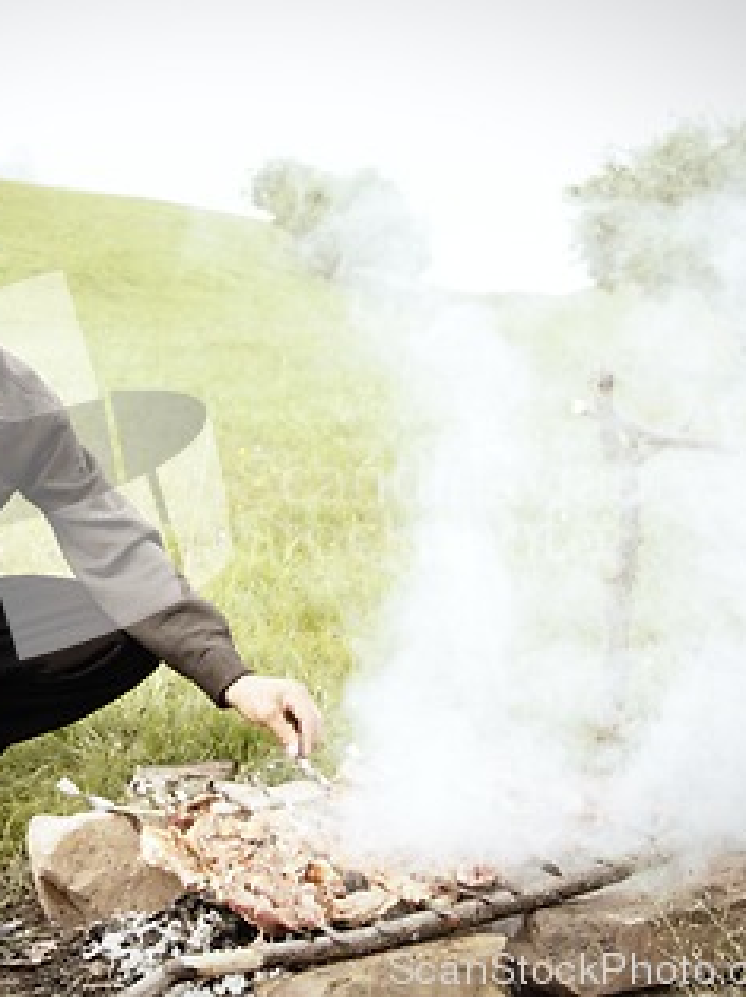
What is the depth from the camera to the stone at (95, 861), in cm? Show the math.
Opposite edges: (33, 884), (182, 885)
True size across the view ≈ 34.4 cm
Apparent size = √((182 − 33)² + (885 − 884)²) = 149 px
Focal length ≈ 1140 px
Distance = focal length × true size ÷ apparent size = 1140 × 34.4 ÷ 149 = 263.2 cm
